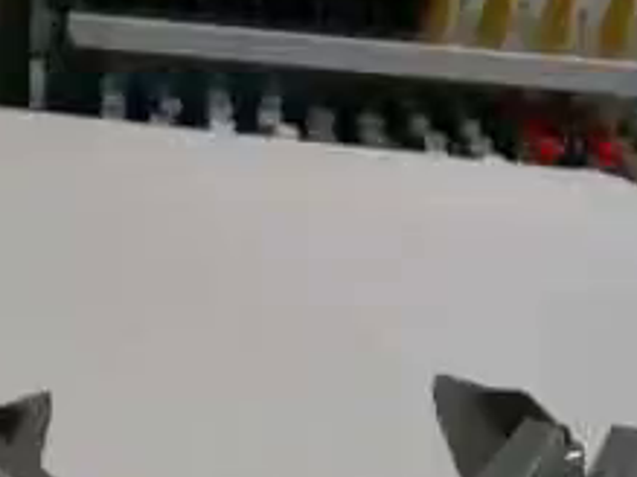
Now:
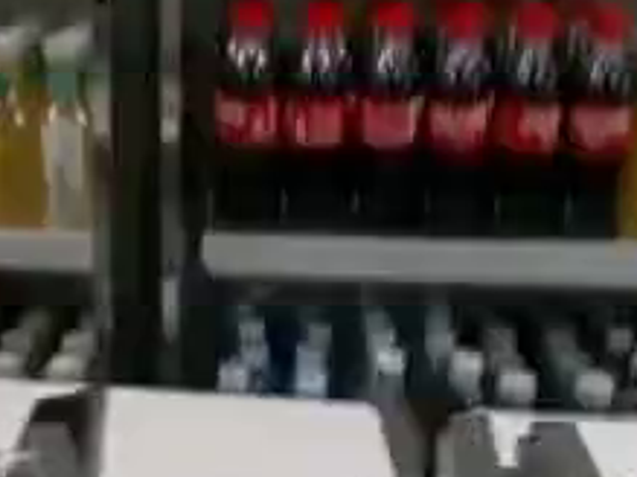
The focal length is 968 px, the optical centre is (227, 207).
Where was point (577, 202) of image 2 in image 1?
[384, 4]
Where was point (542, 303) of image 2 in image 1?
[357, 89]
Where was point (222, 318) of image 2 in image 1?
[92, 84]
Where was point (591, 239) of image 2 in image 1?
[394, 37]
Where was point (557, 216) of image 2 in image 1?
[367, 15]
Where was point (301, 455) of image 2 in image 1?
[99, 148]
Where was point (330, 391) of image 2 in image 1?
hidden
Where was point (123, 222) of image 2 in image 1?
out of view
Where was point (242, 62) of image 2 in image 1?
out of view
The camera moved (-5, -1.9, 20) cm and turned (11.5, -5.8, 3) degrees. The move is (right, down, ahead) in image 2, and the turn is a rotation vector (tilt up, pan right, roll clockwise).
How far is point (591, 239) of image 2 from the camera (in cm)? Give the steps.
In image 1: (394, 37)
Lens distortion: small
Corrected for the turn = (394, 37) rotated by (-11.5, 5.8, -3) degrees = (490, 220)
Shift in x = 490 - 591 = -101 px
Pixels from centre = 490 - 227 = 263 px
Depth = (focal length * move right - pixels from centre * move ahead) / shift = (968 * (-5) - 263 * 20) / (-101) = (-4840 - 5260) / (-101) = -10100 / (-101) = 100.0 cm
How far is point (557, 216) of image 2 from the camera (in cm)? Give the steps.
In image 1: (367, 15)
Lens distortion: small
Corrected for the turn = (367, 15) rotated by (-11.5, 5.8, -3) degrees = (460, 200)
Shift in x = 460 - 557 = -97 px
Pixels from centre = 460 - 227 = 233 px
Depth = (focal length * move right - pixels from centre * move ahead) / shift = (968 * (-5) - 233 * 20) / (-97) = (-4840 - 4660) / (-97) = -9500 / (-97) = 97.9 cm
